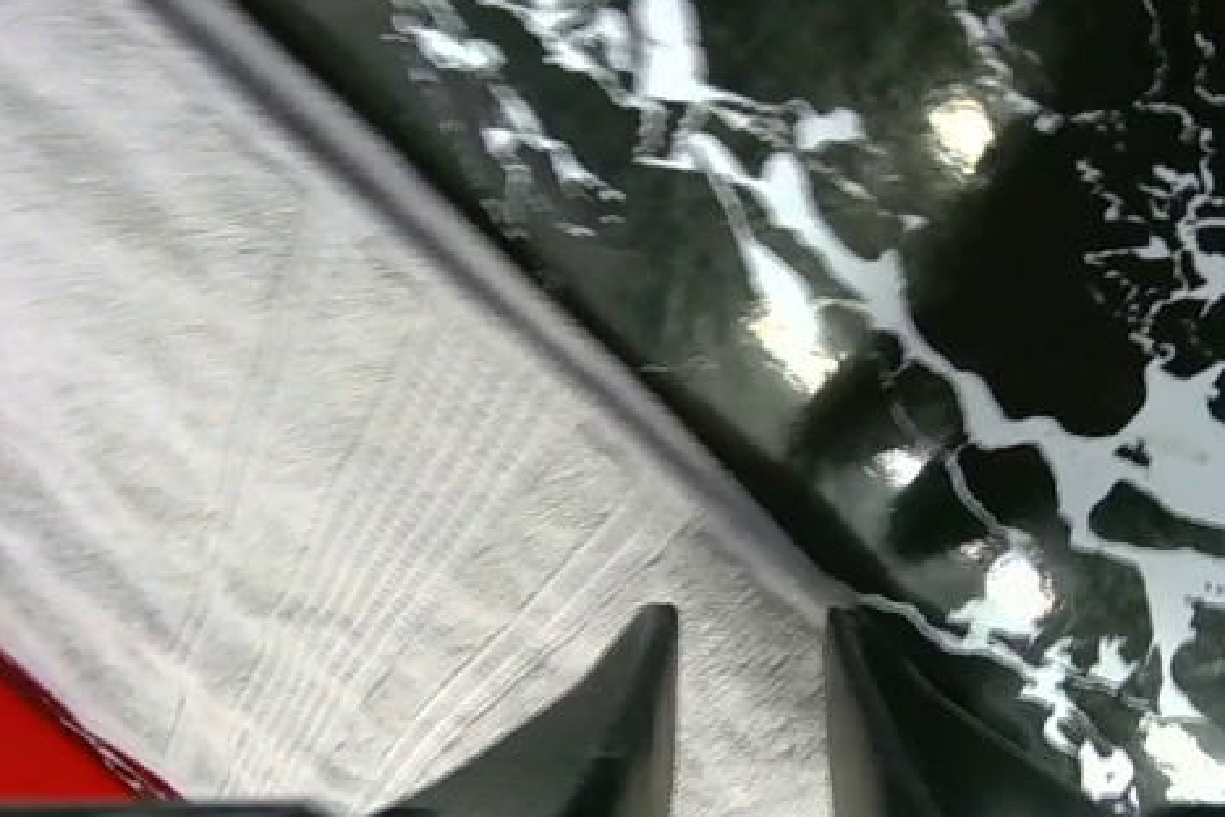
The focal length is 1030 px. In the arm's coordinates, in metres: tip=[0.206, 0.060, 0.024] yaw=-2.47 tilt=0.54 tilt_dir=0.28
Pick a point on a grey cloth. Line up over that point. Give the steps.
Grey cloth: pixel (260, 493)
Spot straight below the gripper: (805, 559)
Offset right in the image ≈ -0.133 m
Offset up in the image ≈ -0.032 m (as if seen from straight overhead; perspective puts the point's pixel above the landing spot)
Image right, in the arm's axes = (cos(yaw), sin(yaw)) = (cos(-2.47), sin(-2.47)) = (-0.783, -0.622)
Image up, in the arm's axes = (-sin(yaw), cos(yaw)) = (0.622, -0.783)
Move = offset right × image right + offset up × image up = -0.133 × (-0.783, -0.622) + (-0.032) × (0.622, -0.783) = (0.084, 0.108) m
Target = tip + move = (0.206, 0.060) + (0.084, 0.108) = (0.290, 0.168) m
Distance to move = √(0.084² + 0.108²) = 0.137 m
Lined up to begin with (within 0.02 m)? 0.137 ≥ 0.02, so no
